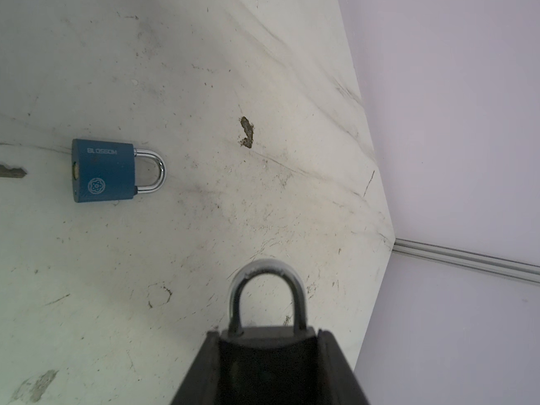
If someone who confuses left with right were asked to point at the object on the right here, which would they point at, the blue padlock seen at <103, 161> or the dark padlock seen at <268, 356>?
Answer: the blue padlock
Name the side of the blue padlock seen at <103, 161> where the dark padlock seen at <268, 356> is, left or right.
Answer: right
